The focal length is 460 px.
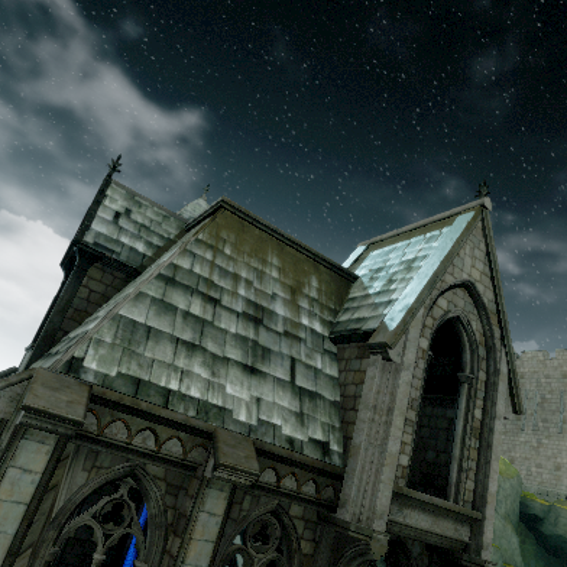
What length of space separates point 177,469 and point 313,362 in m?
4.50

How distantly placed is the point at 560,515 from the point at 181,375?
107 ft

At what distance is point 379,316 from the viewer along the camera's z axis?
12.0 meters

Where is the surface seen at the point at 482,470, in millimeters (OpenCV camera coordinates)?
(5138, 4851, 11987)

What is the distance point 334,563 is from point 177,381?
16.9ft

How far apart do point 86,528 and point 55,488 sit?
24.4 feet

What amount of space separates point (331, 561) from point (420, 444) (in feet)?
17.2

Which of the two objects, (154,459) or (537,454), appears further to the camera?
(537,454)

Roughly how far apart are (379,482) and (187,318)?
5468 mm

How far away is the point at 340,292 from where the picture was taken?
14.7 meters

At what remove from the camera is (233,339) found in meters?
10.8

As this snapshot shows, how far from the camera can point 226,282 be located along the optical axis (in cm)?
1168

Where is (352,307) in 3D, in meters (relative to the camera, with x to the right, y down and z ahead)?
(2.03, 0.72, 13.70)

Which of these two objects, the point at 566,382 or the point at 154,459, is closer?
the point at 154,459

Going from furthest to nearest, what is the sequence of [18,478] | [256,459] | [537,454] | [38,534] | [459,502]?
[537,454] → [459,502] → [256,459] → [38,534] → [18,478]

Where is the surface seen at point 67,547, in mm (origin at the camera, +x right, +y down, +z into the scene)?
(-6267, 7661, 13587)

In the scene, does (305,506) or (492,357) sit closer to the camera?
(305,506)

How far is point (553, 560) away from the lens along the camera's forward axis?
32240 millimetres

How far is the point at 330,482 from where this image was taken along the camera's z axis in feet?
34.1

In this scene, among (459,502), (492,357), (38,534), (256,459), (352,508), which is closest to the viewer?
(38,534)

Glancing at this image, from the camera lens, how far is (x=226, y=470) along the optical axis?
334 inches

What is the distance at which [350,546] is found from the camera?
32.0 ft

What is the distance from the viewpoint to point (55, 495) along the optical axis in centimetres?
788
